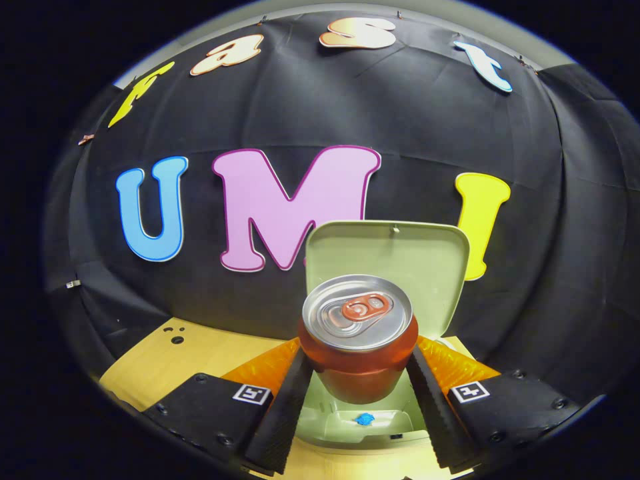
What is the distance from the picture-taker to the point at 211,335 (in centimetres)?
65.2

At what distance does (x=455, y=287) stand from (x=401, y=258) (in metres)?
0.086

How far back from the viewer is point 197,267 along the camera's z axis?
50.7 centimetres

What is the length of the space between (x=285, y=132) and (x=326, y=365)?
1.422ft

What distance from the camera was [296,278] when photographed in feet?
1.590

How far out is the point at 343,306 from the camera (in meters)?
0.099

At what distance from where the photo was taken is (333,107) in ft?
1.160

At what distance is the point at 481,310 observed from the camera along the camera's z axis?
1.542 feet

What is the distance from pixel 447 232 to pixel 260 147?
15.15 inches

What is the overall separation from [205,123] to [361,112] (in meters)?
0.354

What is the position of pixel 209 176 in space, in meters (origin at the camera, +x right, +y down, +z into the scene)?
(-0.254, -0.160, 0.417)

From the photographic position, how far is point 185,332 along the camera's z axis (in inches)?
25.22

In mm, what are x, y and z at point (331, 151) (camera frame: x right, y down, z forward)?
(16, -192, 379)

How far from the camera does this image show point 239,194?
0.425 m

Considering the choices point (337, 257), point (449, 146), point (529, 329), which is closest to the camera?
point (337, 257)

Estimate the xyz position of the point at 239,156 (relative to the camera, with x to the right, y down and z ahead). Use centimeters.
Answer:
(-17.6, -19.7, 39.8)

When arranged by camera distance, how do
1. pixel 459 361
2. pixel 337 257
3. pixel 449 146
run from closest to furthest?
pixel 459 361
pixel 337 257
pixel 449 146

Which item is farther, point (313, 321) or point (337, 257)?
point (337, 257)

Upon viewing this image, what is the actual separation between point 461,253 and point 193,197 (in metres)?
0.535

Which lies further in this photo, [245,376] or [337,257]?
[337,257]

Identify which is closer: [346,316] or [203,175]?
[346,316]

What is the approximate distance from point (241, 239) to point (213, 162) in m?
0.209

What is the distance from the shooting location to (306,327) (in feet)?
0.313
